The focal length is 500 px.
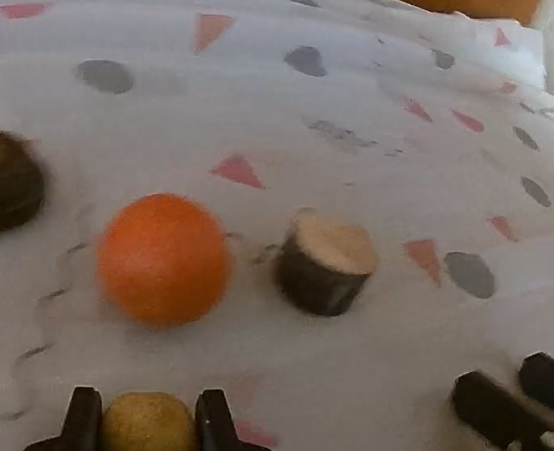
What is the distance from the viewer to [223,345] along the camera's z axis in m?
0.151

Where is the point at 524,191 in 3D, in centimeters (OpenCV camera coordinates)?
(18.7, -2.8, 33.5)

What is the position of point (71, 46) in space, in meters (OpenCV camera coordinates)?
(-0.104, -0.098, 0.235)

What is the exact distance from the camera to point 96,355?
130mm

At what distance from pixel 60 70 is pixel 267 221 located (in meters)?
0.130

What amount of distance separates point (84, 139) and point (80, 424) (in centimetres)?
13.9

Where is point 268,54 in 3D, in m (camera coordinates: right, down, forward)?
(-0.001, -0.108, 0.303)

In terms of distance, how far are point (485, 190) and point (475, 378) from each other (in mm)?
172

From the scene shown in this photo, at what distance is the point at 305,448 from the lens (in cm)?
13.5

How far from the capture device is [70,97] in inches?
8.39

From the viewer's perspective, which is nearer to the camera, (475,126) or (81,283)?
(81,283)

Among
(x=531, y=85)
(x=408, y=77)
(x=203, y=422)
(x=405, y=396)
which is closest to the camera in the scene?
(x=203, y=422)

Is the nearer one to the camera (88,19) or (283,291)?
(283,291)

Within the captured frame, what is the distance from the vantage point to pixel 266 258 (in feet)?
0.613

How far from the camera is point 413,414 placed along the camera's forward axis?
0.521 ft

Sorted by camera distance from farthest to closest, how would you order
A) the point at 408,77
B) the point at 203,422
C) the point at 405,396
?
the point at 408,77, the point at 405,396, the point at 203,422

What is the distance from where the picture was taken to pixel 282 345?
0.523 feet

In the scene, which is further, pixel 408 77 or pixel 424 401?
pixel 408 77

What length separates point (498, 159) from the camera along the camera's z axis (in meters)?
0.352

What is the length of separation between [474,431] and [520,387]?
0.048m

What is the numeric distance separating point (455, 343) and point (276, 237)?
8.7 centimetres

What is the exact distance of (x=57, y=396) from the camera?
11.6 centimetres

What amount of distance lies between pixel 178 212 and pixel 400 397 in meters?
0.099
